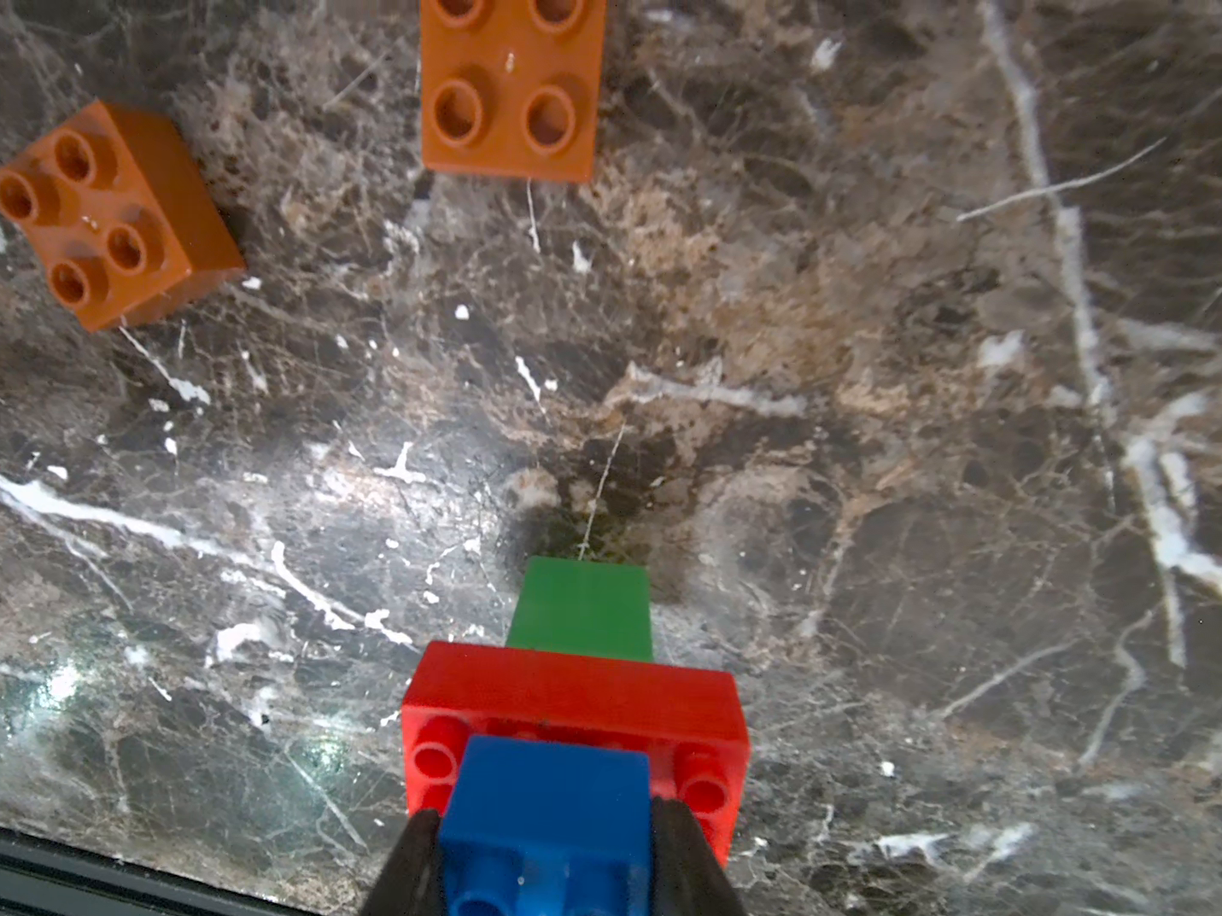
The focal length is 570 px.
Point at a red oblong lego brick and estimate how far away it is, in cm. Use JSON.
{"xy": [669, 713], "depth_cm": 10.7}
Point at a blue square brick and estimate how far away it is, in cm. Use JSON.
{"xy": [544, 834], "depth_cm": 8.4}
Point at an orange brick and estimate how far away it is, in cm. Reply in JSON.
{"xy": [105, 197], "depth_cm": 11.6}
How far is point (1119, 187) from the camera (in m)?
0.112
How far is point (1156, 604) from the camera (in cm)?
14.3
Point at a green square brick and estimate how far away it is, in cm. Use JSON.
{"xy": [583, 603], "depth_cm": 13.8}
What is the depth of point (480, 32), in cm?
10.0
